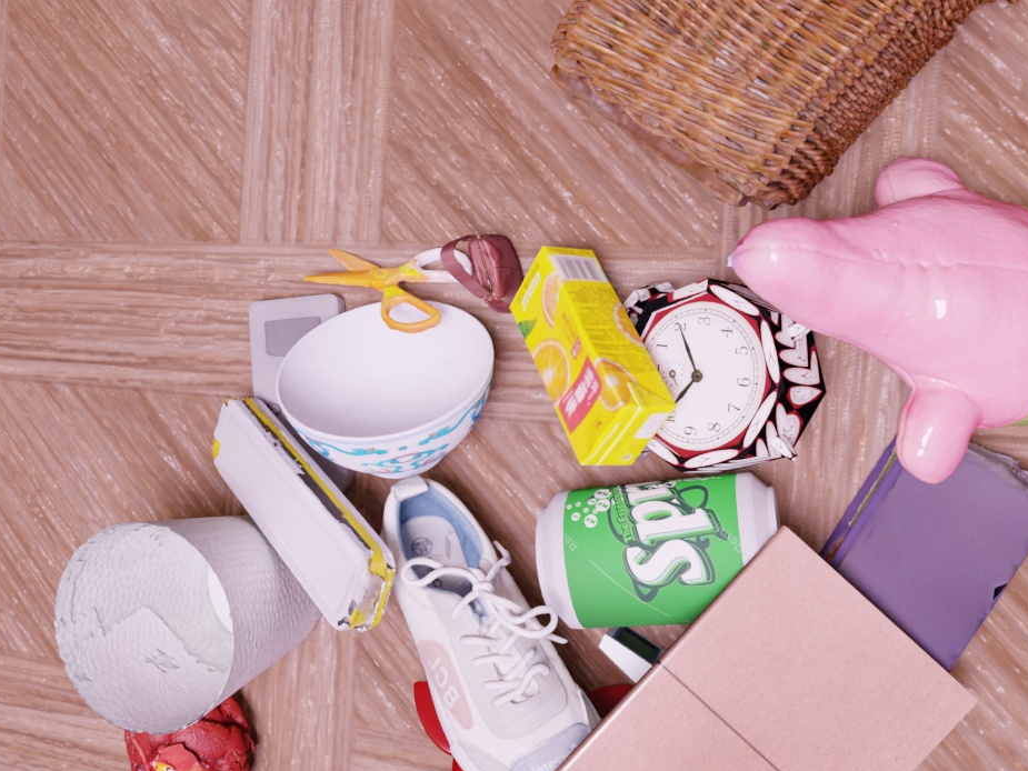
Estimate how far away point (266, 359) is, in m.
0.74
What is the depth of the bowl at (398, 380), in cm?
68.6
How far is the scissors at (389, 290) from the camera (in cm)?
71.9
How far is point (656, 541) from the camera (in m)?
0.58
